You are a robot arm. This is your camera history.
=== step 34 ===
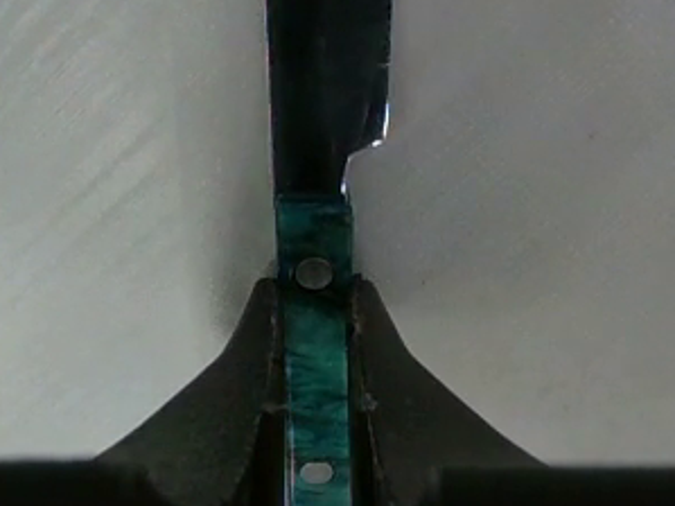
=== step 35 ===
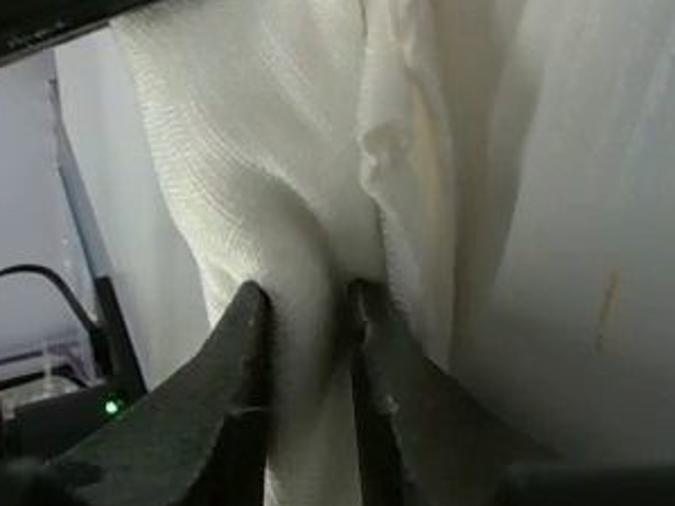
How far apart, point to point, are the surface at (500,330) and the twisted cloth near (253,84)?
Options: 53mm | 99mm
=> 53mm
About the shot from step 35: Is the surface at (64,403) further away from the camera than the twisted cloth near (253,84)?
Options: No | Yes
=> Yes
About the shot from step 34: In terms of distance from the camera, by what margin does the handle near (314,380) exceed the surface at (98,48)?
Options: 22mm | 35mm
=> 22mm
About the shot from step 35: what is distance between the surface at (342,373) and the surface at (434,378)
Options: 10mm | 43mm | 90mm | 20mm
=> 43mm
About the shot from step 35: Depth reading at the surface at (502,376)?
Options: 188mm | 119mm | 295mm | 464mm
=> 119mm
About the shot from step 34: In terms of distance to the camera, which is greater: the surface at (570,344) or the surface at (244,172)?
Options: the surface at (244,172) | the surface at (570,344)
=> the surface at (570,344)
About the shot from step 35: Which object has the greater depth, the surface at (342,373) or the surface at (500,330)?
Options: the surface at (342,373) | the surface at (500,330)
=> the surface at (342,373)
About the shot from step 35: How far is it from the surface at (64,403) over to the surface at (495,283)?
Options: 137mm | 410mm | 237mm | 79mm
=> 410mm
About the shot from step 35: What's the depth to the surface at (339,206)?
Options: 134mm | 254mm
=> 134mm
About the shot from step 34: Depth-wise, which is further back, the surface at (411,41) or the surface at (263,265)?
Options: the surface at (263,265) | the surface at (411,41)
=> the surface at (263,265)
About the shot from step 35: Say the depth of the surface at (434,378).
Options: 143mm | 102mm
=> 102mm
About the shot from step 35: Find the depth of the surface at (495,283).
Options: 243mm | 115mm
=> 115mm
